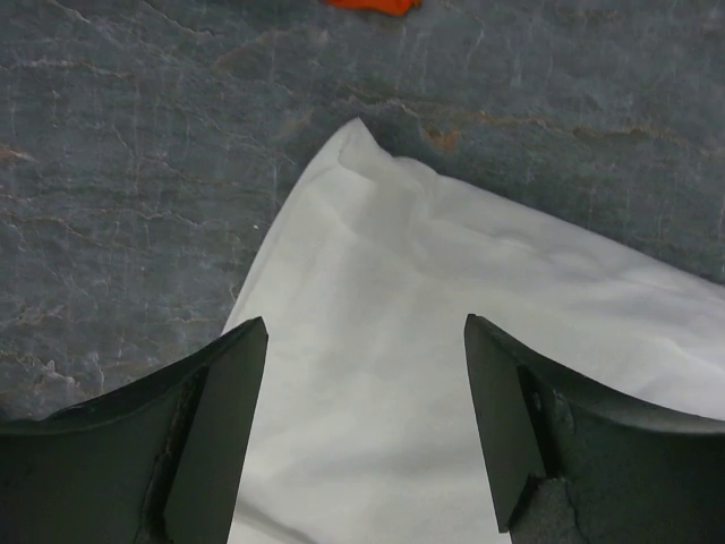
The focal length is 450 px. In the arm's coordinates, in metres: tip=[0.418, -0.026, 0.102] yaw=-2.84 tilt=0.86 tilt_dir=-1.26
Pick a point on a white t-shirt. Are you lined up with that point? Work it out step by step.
White t-shirt: pixel (395, 296)
Spot straight below the gripper: (366, 305)
Offset right in the picture ≈ 0.015 m
Offset up in the picture ≈ 0.005 m
Picture right, in the arm's axes = (cos(yaw), sin(yaw)) = (cos(-2.84), sin(-2.84)) = (-0.955, -0.297)
Picture up, in the arm's axes = (-sin(yaw), cos(yaw)) = (0.297, -0.955)
Move = offset right × picture right + offset up × picture up = 0.015 × (-0.955, -0.297) + 0.005 × (0.297, -0.955) = (-0.013, -0.009) m
Target = tip + move = (0.418, -0.026) + (-0.013, -0.009) = (0.405, -0.035) m
Length of the move = √((-0.013)² + (-0.009)²) = 0.016 m
Lined up (within 0.02 m)? 0.016 < 0.02, so yes
